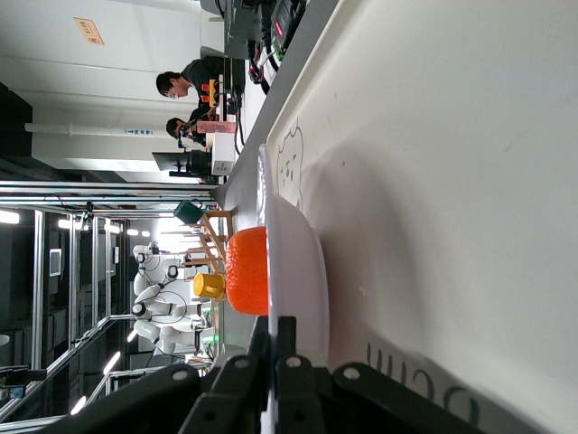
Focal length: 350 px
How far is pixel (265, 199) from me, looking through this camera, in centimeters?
Depth: 18.6 centimeters.
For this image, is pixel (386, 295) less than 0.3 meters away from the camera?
yes
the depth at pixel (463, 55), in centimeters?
Estimated at 11.3 centimeters.
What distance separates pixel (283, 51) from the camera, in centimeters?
39.3 centimeters or so.
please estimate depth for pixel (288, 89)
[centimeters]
Around 38.0 centimeters.
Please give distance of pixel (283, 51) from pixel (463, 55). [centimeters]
Best guess: 31.8 centimeters.
